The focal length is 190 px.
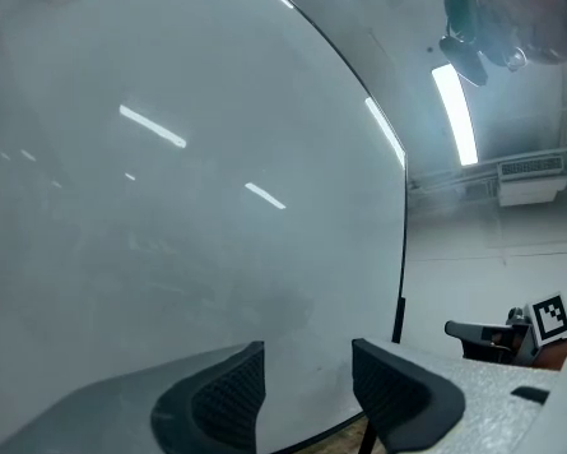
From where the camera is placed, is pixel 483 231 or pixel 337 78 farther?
pixel 483 231

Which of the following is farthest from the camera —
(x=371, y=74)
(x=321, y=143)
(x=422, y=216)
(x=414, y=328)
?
(x=422, y=216)

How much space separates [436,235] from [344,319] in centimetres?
356.8

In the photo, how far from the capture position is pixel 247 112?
0.257 meters

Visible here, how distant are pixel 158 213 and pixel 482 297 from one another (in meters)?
3.559

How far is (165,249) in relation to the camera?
179mm

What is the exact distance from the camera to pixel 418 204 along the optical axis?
3.222 metres

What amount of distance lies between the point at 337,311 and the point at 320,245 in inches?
5.05

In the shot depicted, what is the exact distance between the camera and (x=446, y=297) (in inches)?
89.03

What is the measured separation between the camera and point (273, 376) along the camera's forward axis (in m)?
0.223

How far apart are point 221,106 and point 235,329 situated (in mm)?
281

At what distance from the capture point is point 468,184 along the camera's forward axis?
7.124ft

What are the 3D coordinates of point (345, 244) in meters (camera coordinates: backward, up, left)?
(-0.362, -0.033, -0.122)

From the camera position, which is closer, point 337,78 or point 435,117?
point 337,78

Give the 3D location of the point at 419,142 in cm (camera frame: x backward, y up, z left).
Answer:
(-223.0, 123.9, -185.8)

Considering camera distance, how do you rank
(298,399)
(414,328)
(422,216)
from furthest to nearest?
(422,216) > (414,328) > (298,399)

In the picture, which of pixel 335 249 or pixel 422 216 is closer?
pixel 335 249

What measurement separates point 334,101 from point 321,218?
29.6 centimetres

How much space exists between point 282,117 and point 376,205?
1.055 ft

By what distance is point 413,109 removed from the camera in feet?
6.244

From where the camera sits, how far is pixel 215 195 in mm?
220

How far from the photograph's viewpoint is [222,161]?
0.228 meters

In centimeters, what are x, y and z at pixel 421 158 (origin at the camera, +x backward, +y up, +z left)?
(-243.8, 108.3, -203.1)
